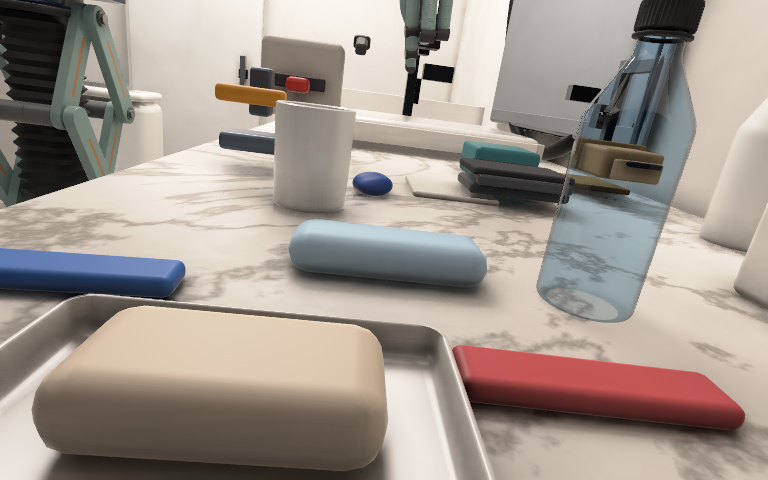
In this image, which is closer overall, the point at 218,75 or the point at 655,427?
the point at 655,427

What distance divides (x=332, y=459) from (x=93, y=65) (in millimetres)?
3082

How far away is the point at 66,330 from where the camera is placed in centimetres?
17.5

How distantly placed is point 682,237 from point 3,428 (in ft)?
1.995

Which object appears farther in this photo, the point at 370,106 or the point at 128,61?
the point at 128,61

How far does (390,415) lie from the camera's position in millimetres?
158

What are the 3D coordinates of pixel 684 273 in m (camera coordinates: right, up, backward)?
(0.263, -0.029, -0.379)

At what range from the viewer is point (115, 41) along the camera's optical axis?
2.457 metres

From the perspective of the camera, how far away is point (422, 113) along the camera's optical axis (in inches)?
73.84

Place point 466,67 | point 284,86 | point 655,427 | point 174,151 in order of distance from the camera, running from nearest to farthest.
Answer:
1. point 655,427
2. point 284,86
3. point 466,67
4. point 174,151

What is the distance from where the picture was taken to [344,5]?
2.449 m

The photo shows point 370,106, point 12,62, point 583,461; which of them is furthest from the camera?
point 370,106

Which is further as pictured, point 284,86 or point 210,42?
point 210,42

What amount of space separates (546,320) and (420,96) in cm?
254.3

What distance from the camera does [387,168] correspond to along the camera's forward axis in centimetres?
71.6

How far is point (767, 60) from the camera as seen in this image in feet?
1.893

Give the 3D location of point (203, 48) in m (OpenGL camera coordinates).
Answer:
(-1.003, 1.064, -2.407)

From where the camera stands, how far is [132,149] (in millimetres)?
2039

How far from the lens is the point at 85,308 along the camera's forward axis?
182mm

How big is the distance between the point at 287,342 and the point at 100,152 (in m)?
1.097

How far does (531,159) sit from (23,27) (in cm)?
106.9

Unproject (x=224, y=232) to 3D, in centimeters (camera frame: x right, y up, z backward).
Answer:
(-12.0, 0.6, -32.7)

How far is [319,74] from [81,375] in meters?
0.643
